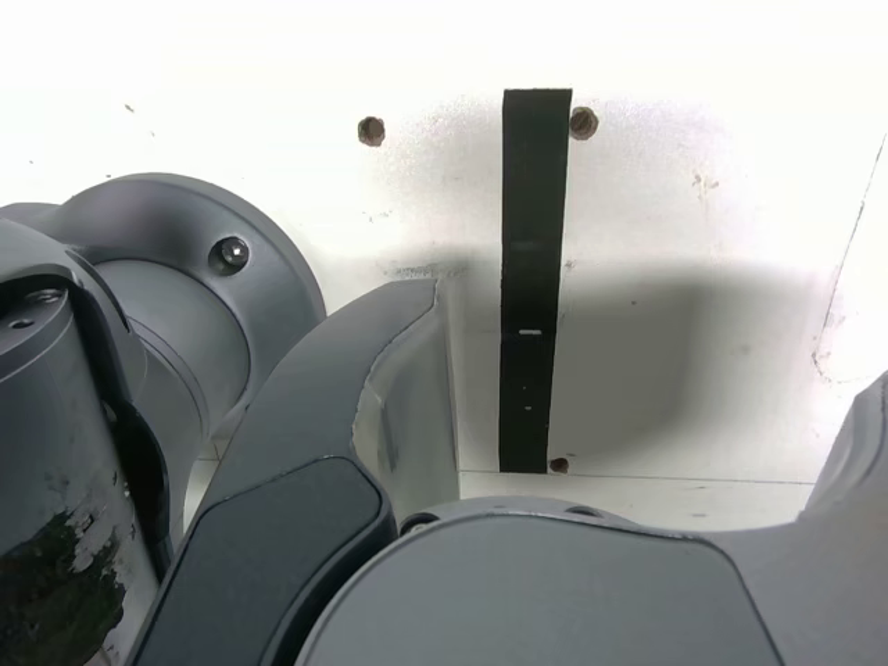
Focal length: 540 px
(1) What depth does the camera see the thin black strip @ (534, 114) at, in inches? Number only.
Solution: 6.3
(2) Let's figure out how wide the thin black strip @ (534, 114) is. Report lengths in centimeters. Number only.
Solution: 1.9
